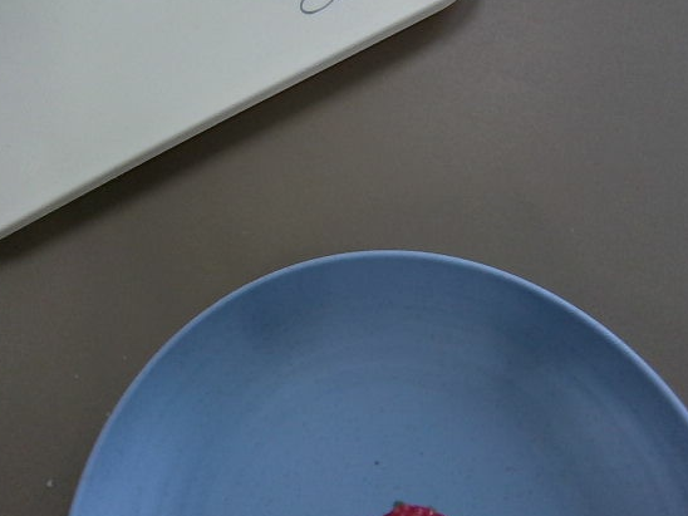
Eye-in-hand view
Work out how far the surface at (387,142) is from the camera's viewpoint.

250 millimetres

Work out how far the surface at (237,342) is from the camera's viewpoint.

223 millimetres

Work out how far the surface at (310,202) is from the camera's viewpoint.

252 millimetres

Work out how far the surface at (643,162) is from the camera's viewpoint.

222 millimetres

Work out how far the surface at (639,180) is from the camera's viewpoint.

220 millimetres

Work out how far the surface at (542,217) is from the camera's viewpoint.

226 millimetres

